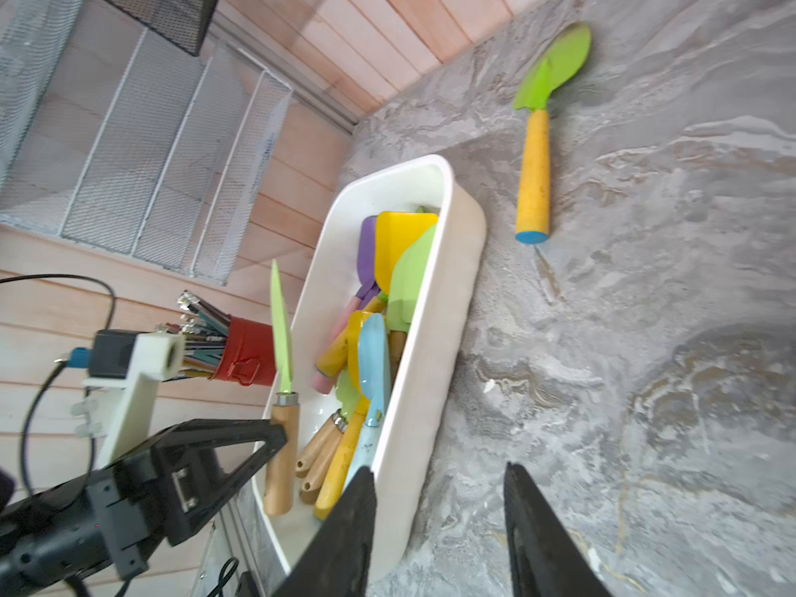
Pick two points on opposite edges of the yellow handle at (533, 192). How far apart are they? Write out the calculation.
Actual size ≈ 10.3 cm
Opposite edges: (532, 244), (537, 110)
Size in pixels = √((537 − 532)² + (244 − 110)²) = 134 px
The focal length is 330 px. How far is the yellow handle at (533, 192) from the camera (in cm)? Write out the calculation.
Depth = focal length × actual size ÷ size in pixels = 330 × 10.3 ÷ 134 = 25.4 cm
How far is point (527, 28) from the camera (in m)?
0.353
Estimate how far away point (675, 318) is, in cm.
19.0
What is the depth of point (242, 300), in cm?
62.5
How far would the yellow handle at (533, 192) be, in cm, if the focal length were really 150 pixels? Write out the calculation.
Depth = focal length × actual size ÷ size in pixels = 150 × 10.3 ÷ 134 = 11.5 cm
